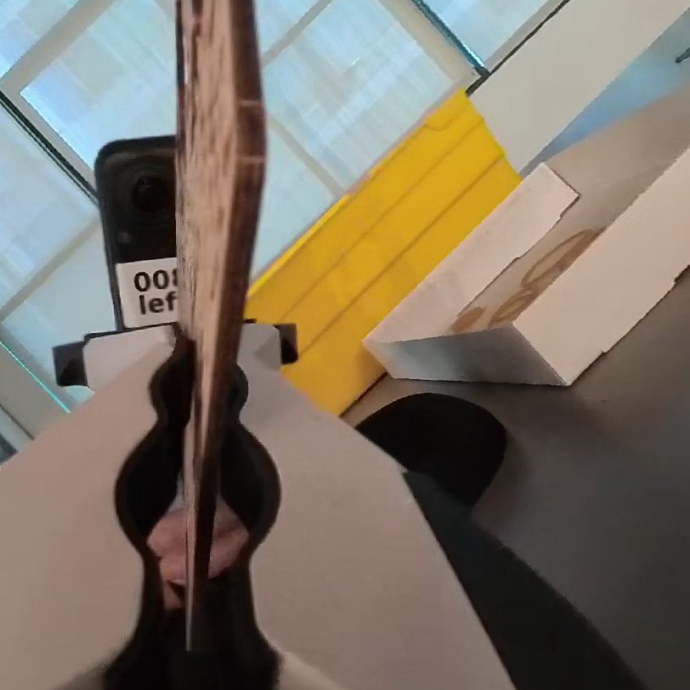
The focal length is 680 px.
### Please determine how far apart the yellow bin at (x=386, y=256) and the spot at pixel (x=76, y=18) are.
~115.4 inches

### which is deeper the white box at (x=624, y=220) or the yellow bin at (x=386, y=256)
The yellow bin

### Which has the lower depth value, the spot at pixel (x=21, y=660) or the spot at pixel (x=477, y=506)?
The spot at pixel (x=21, y=660)

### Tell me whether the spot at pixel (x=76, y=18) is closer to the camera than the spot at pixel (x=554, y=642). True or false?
False

